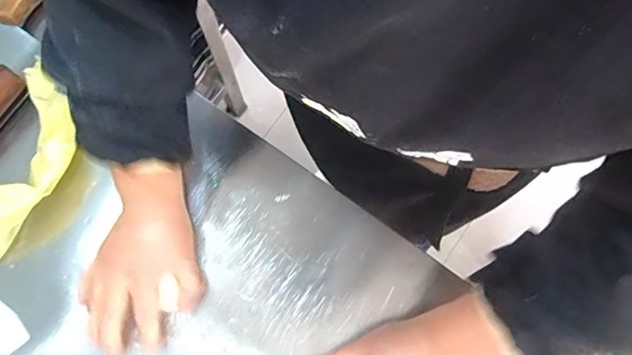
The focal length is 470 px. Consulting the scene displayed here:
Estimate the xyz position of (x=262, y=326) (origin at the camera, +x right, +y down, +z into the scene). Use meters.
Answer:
(-0.052, 0.144, 0.441)

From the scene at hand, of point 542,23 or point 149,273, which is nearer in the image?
point 542,23

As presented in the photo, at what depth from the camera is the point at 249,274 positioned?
453 mm

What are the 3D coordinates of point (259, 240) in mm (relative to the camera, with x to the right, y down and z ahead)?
(-57, 63, 462)

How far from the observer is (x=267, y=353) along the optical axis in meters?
0.44

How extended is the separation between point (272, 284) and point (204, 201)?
0.11 m

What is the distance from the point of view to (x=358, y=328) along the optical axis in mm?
443

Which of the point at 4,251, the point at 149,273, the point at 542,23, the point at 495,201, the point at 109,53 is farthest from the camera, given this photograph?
the point at 495,201

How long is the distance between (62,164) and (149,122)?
6.06 inches

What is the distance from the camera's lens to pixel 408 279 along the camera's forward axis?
450 mm

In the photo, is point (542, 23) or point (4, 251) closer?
point (542, 23)

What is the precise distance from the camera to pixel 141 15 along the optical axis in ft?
1.02

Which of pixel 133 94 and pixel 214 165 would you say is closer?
pixel 133 94

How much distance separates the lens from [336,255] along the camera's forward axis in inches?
18.04

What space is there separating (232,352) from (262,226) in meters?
0.12

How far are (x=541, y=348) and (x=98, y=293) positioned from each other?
366 mm

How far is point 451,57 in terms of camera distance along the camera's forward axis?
20.6 cm

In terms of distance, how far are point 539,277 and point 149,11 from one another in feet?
1.06

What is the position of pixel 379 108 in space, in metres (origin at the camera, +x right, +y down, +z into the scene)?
(0.033, -0.036, 0.246)

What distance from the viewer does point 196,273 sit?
0.43 m

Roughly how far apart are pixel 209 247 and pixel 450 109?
306 millimetres

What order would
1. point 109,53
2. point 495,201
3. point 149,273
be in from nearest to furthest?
point 109,53
point 149,273
point 495,201

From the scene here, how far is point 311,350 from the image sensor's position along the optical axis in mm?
436
